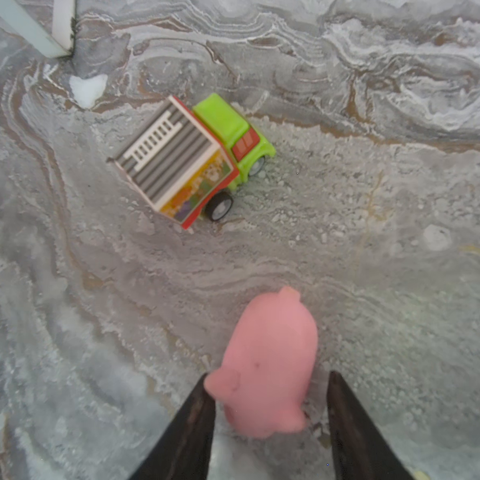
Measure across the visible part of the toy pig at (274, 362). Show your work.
True size ~ 2.9 cm
Edge pixels: (224, 355), (312, 368)
Size in the image = sqrt((312 - 224)**2 + (368 - 355)**2) = 89 px
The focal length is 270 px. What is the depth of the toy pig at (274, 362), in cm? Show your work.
Depth = focal length * true size / size in the image = 270 * 2.9 / 89 = 8.8 cm
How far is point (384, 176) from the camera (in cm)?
11.5
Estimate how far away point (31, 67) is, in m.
0.144
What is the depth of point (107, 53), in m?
0.140
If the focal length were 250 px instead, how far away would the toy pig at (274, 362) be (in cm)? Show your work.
Depth = focal length * true size / size in the image = 250 * 2.9 / 89 = 8.1 cm
